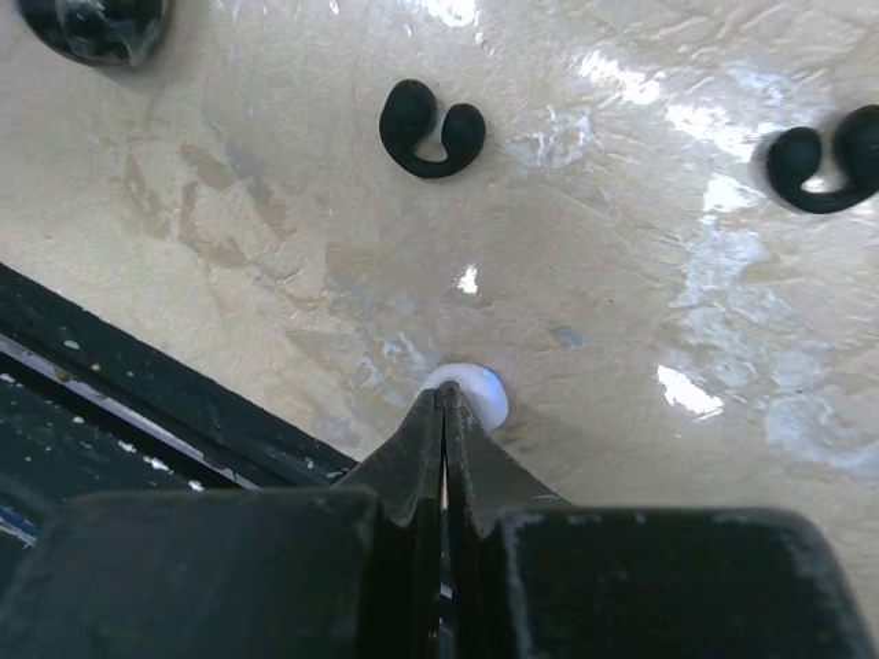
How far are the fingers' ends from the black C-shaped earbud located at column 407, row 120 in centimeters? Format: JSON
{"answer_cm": 7.5}
